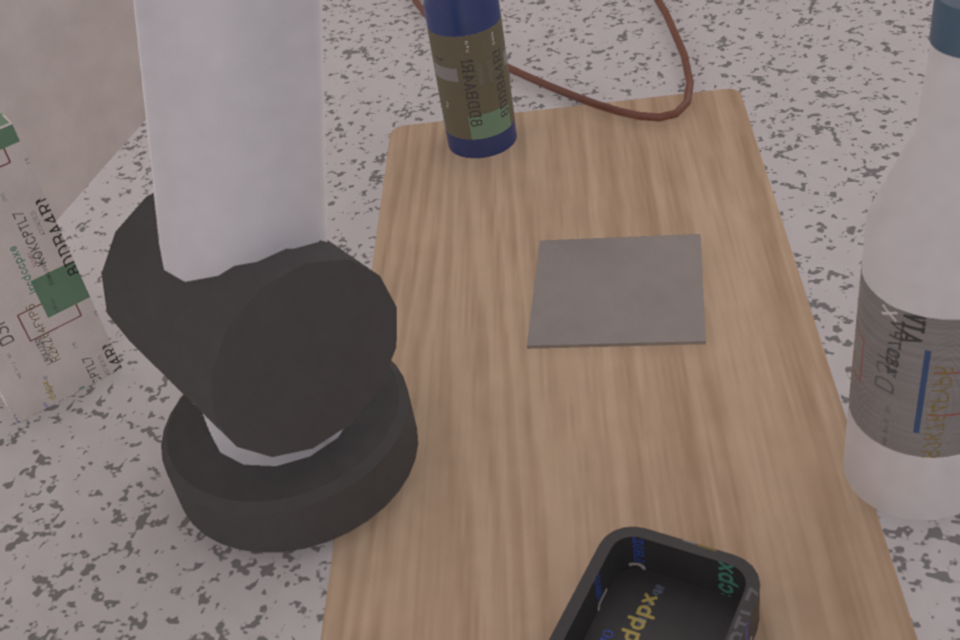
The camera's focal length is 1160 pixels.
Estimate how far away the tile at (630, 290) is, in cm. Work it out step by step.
Actual size ≈ 9.4 cm
Opposite edges: (533, 293), (702, 289)
Size in the image = √((702 − 533)² + (293 − 289)²) = 169 px
Depth = focal length × actual size ÷ size in the image = 1160 × 9.4 ÷ 169 = 64.5 cm
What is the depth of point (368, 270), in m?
0.49
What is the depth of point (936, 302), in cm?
42.9
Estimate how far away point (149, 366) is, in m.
0.66
